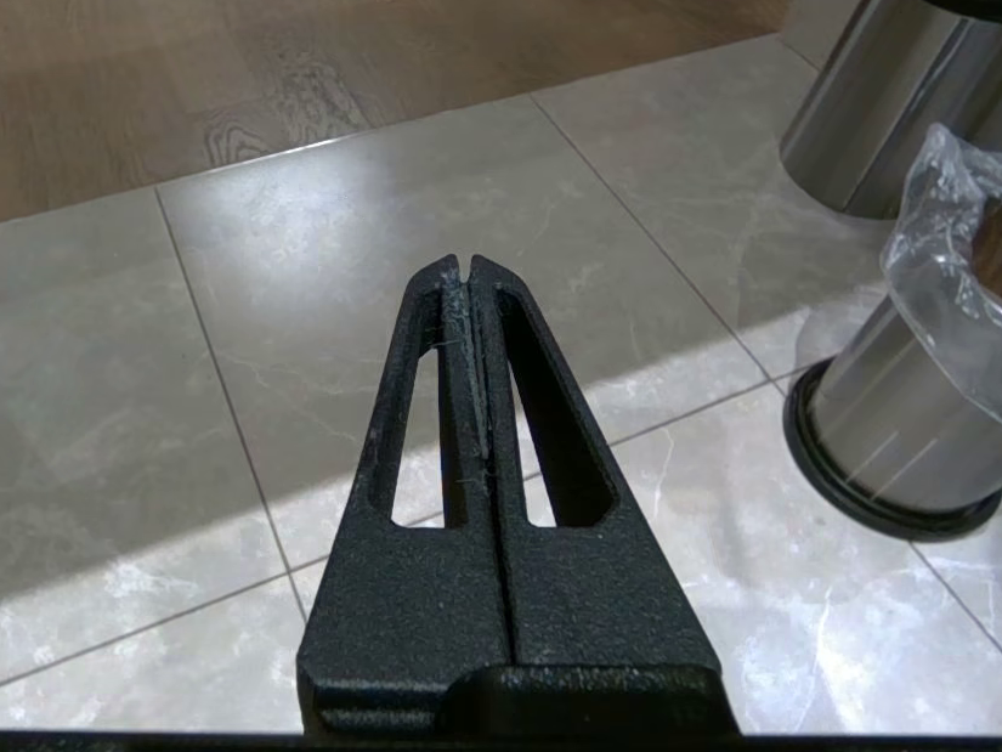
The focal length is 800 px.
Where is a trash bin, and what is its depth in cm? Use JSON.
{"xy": [960, 3], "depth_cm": 91.1}
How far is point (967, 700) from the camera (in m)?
0.722
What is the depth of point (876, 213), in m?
1.115
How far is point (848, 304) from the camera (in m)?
1.022
